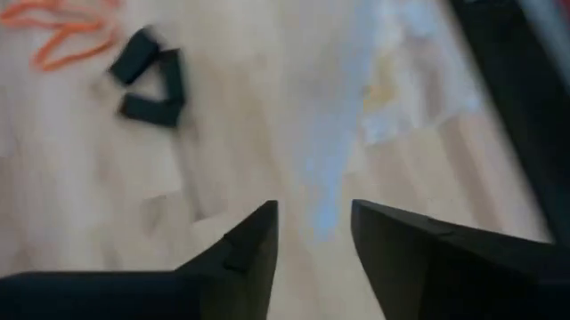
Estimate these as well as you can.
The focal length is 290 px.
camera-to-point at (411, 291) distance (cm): 6.1
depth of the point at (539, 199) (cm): 32.3
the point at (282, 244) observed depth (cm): 26.0
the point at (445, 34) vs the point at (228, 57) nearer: point at (228, 57)
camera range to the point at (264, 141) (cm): 27.6
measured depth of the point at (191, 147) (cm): 26.1
